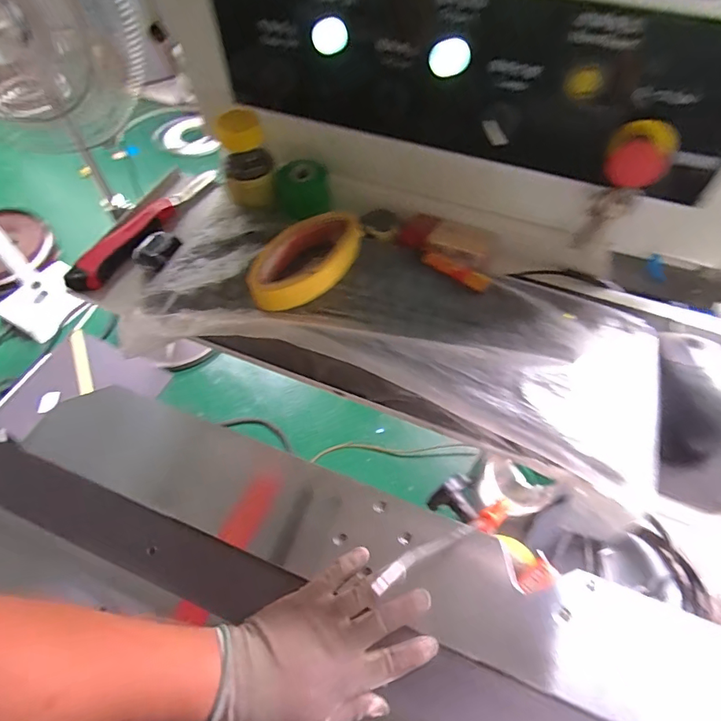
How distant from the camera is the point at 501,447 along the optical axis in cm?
35.0

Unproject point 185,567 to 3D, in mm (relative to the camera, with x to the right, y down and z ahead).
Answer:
(-174, 206, 445)

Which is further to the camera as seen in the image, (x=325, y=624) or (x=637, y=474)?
(x=325, y=624)

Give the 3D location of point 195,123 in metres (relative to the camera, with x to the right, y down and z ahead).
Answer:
(-0.771, -1.110, 2.096)

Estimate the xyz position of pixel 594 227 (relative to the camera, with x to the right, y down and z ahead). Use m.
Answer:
(0.226, -0.129, 0.431)

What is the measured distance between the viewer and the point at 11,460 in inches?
19.53

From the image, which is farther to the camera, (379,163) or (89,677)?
(379,163)

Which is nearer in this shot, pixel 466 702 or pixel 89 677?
pixel 89 677

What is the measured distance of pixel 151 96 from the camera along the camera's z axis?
7.175 ft

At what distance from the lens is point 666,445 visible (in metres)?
0.36

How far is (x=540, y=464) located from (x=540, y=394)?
0.184ft

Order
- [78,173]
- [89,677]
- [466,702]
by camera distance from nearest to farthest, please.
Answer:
1. [89,677]
2. [466,702]
3. [78,173]

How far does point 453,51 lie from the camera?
37.6 cm

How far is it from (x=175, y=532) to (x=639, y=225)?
54.3 centimetres

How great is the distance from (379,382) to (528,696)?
295mm

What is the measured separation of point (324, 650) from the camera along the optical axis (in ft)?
1.25

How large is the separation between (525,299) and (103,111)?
97.5 cm

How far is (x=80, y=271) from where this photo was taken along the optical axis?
0.45 meters

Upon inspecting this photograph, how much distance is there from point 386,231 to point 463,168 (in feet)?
0.34

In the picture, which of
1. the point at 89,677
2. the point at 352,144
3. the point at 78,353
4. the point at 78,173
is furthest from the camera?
the point at 78,173

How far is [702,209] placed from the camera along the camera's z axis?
1.298 feet

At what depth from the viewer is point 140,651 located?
34.0cm

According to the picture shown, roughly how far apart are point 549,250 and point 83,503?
56.5 centimetres
